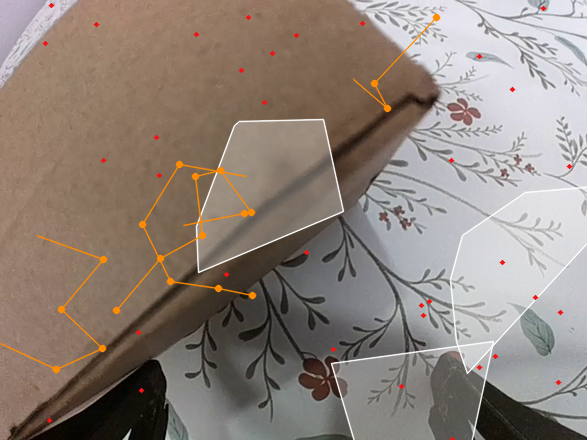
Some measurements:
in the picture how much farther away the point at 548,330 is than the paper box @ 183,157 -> 1.3 inches
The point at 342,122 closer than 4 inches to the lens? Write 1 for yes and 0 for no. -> 1
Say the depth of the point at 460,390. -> 2.9 inches
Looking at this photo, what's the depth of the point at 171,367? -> 4.7 inches
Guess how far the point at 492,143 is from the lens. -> 4.3 inches
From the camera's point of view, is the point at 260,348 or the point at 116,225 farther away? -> the point at 260,348
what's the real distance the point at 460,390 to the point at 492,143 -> 3.8 inches
